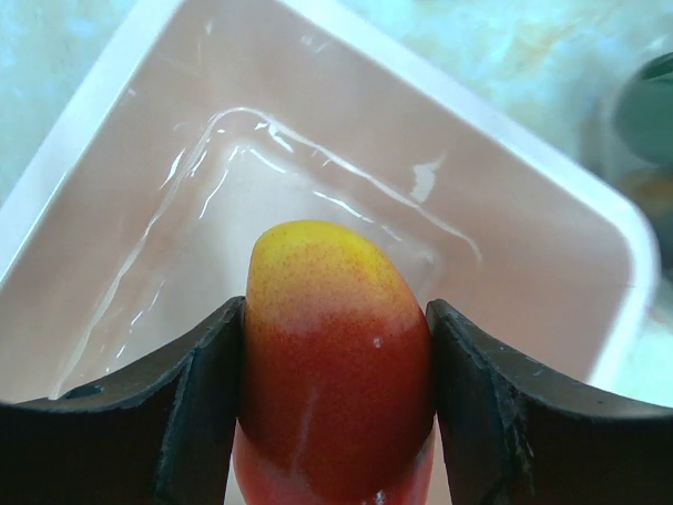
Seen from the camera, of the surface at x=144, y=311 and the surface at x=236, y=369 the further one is the surface at x=144, y=311.
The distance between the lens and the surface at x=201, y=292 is 272 millimetres.
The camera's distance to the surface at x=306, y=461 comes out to 105 millimetres.
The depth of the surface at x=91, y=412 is 55 millimetres.
